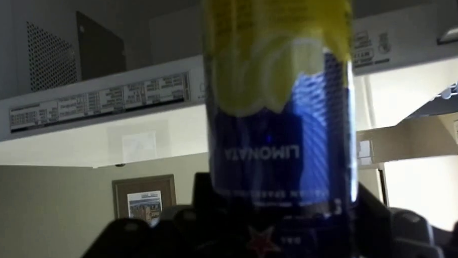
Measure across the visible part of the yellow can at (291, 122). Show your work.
Physical span ≈ 5.2 cm
Opposite edges: (207, 125), (352, 120)
Span in pixels = √((352 - 207)² + (125 - 120)²) = 145 px
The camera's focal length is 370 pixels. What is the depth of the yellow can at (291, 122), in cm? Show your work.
Distance = focal length × physical span / span in pixels = 370 × 5.2 / 145 = 13.3 cm
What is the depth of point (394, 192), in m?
1.935
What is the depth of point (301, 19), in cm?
12.2
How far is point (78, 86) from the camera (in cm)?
30.2
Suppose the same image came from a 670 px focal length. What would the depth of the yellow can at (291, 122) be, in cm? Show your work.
Distance = focal length × physical span / span in pixels = 670 × 5.2 / 145 = 24.0 cm
